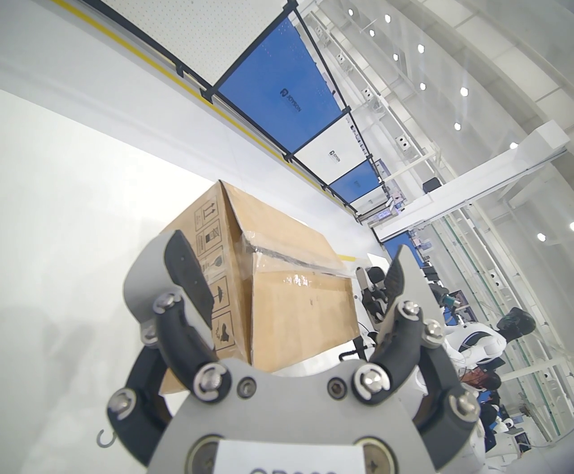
Pixel column 472, row 121 appears at a camera distance of 21.7 feet.
The z-distance from the camera to pixel column 371, row 212 is 22.5 feet.
The camera sees pixel column 497, row 73 at a depth of 18.3 feet.
As the crow flies, pixel column 515, row 285 to pixel column 371, row 227 is 18.4 feet.
The distance from the camera to pixel column 515, row 285 is 23.6 feet.
